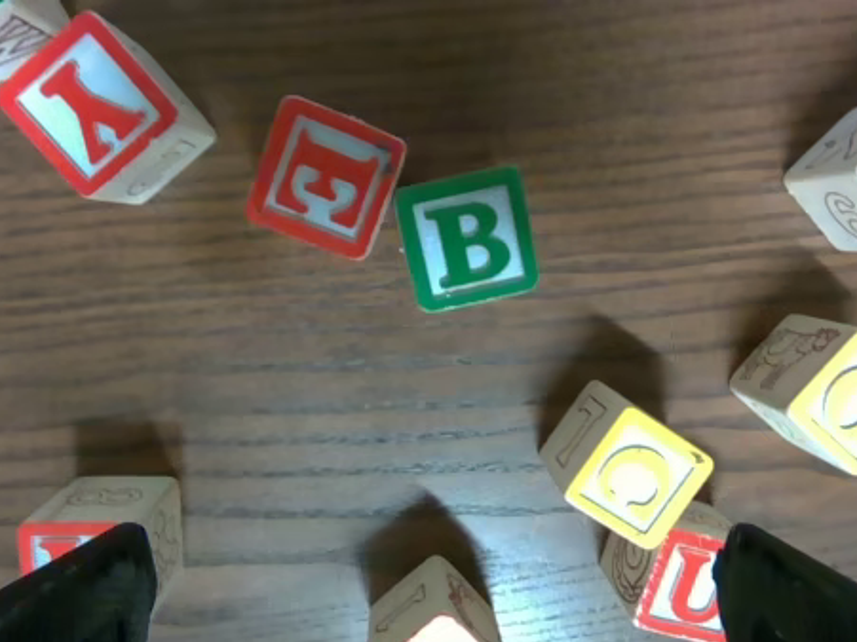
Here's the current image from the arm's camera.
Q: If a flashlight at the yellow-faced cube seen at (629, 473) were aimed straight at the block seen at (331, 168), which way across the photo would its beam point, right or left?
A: Left
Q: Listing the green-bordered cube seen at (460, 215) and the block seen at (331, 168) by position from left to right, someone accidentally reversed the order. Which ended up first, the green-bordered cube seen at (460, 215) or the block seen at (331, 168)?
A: The green-bordered cube
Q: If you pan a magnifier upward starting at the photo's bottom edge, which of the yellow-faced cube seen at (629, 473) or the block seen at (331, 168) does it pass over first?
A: The yellow-faced cube
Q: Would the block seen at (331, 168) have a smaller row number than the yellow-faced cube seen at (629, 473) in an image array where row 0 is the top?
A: Yes
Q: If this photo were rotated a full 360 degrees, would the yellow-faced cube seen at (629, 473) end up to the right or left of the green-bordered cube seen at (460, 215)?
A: Right
